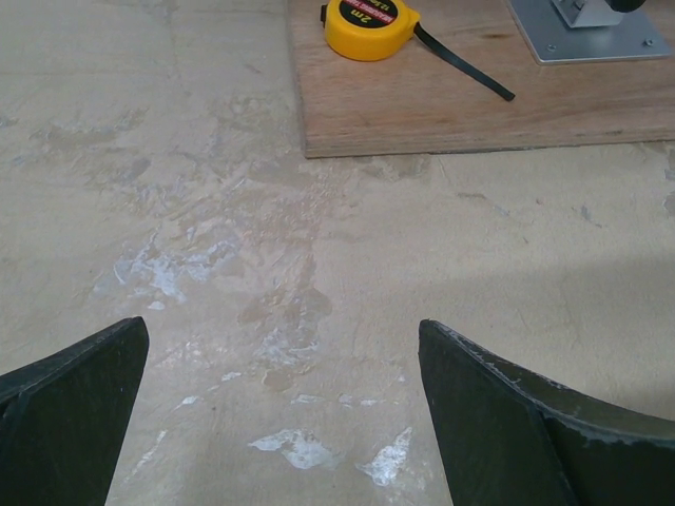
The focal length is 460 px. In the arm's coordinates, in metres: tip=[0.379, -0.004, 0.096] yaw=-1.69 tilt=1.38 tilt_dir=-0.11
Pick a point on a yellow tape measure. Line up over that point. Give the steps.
Yellow tape measure: pixel (369, 26)
Where the gripper would land: (286, 393)
Gap right in the image ≈ 0.049 m
Gap up in the image ≈ 0.227 m
Image right, in the arm's axes = (cos(yaw), sin(yaw)) = (cos(-1.69), sin(-1.69)) = (-0.119, -0.993)
Image up, in the arm's axes = (-sin(yaw), cos(yaw)) = (0.993, -0.119)
Move = gap right × image right + gap up × image up = 0.049 × (-0.119, -0.993) + 0.227 × (0.993, -0.119) = (0.220, -0.076) m
New position = tip + move = (0.379, -0.004) + (0.220, -0.076) = (0.599, -0.080) m
Length of the move = √(0.220² + (-0.076)²) = 0.233 m
Lined up before the move (within 0.02 m)? 0.233 ≥ 0.02, so no
